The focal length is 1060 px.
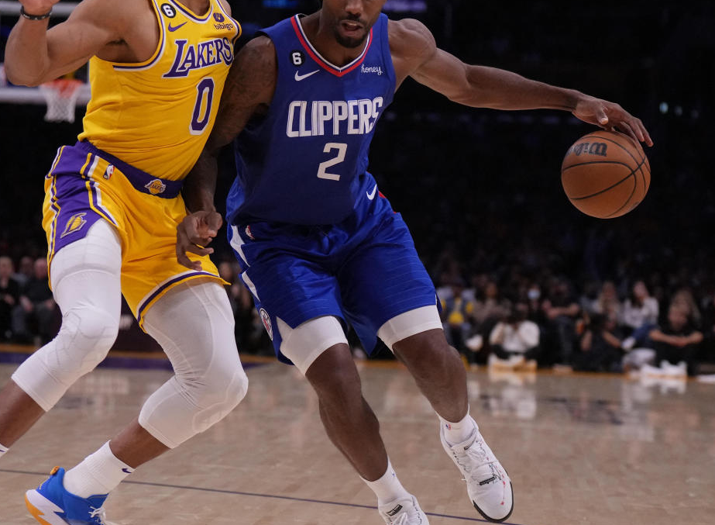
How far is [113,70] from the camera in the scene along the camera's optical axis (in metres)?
3.57

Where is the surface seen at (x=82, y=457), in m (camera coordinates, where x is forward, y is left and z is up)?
(5.71, 1.47, -1.04)

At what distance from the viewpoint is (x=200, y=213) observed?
3438 millimetres

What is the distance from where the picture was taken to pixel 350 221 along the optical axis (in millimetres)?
4013

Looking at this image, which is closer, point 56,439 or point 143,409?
point 143,409

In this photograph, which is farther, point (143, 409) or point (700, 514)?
point (700, 514)

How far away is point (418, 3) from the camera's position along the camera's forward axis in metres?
22.2

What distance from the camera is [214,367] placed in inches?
145

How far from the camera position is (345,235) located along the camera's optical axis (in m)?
3.98

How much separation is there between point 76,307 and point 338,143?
43.8 inches

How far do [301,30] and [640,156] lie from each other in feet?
4.81

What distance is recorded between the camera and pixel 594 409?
30.6ft

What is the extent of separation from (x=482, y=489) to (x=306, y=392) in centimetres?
588

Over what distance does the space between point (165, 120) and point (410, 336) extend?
1.15 meters

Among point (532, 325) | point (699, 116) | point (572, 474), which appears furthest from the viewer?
point (699, 116)

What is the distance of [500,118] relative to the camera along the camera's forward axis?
23.2 m

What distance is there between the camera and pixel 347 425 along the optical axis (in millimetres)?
3677

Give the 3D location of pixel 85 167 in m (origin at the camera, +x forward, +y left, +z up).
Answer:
(3.63, 0.93, 0.33)

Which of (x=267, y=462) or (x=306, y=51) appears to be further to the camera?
(x=267, y=462)

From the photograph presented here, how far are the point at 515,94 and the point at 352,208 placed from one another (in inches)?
33.8

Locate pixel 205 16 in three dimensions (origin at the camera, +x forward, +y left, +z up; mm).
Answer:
(3748, 539, 872)

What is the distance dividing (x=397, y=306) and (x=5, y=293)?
446 inches

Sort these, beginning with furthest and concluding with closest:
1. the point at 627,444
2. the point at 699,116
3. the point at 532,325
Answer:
1. the point at 699,116
2. the point at 532,325
3. the point at 627,444
